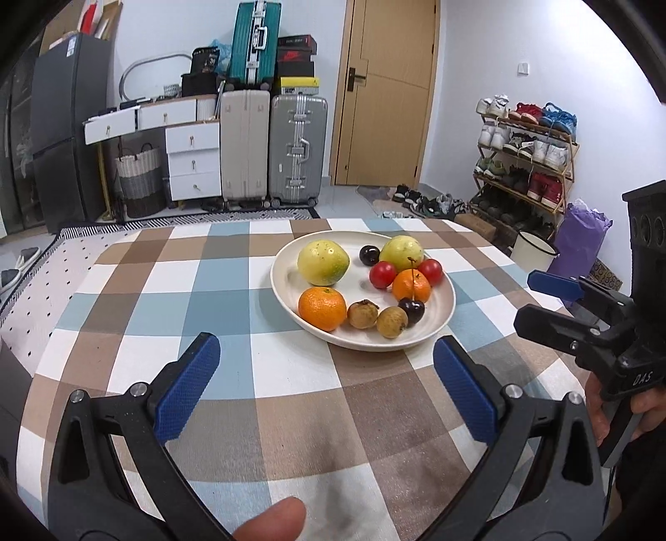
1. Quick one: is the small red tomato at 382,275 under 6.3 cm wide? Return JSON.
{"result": true}
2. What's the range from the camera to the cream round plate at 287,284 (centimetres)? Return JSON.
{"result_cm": 27.0}
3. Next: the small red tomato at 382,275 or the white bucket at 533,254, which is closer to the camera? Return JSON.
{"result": "small red tomato"}
